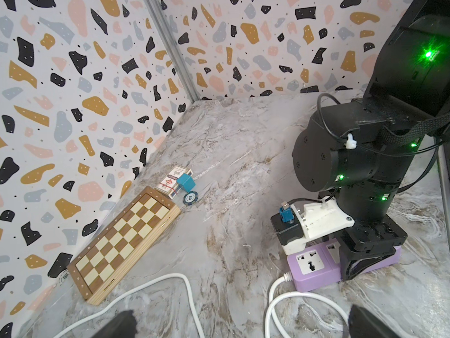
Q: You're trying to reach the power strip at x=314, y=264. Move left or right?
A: right
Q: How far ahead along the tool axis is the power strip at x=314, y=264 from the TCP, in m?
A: 0.183
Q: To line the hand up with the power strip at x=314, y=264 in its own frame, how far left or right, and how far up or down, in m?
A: right 0.106, down 0.140
